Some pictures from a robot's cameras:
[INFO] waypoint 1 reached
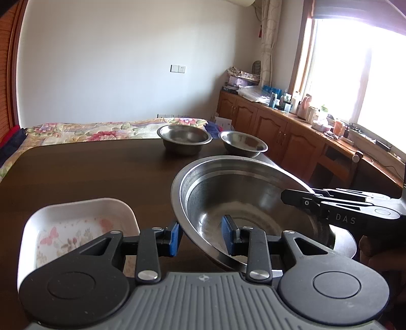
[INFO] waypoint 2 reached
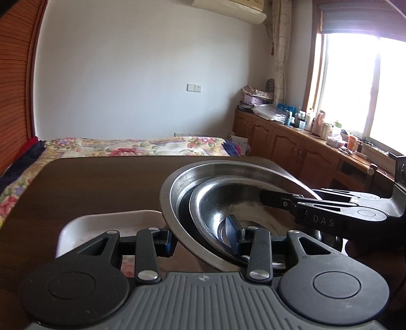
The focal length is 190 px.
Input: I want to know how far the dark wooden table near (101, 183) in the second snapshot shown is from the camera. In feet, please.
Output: 1.1
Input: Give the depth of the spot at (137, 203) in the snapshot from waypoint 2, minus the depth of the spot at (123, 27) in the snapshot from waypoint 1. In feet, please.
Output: -3.5
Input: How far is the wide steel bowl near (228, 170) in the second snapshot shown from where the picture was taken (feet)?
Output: 0.7
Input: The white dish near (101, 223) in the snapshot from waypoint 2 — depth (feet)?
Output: 0.7
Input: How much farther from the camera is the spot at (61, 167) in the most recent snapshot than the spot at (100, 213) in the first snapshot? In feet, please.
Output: 0.5
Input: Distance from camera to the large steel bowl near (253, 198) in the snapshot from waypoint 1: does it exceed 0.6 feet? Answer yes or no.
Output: yes
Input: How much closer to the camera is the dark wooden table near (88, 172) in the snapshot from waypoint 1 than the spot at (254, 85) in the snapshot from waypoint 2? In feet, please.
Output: 6.4
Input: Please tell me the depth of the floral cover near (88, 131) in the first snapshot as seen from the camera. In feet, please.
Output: 3.6
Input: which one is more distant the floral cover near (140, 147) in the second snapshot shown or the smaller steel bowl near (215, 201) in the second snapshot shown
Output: floral cover
